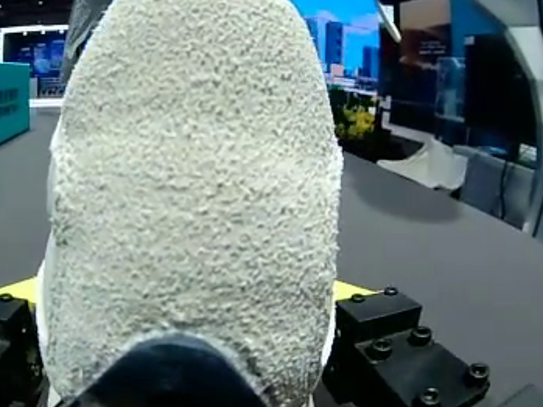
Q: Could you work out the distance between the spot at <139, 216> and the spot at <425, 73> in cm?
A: 527.5 centimeters.
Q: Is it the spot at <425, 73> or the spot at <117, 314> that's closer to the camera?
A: The spot at <117, 314>.
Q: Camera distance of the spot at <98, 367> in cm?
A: 4.7 centimeters.
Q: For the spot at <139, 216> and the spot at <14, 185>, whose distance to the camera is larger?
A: The spot at <14, 185>.
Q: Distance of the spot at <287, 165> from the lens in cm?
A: 5.9 centimeters.
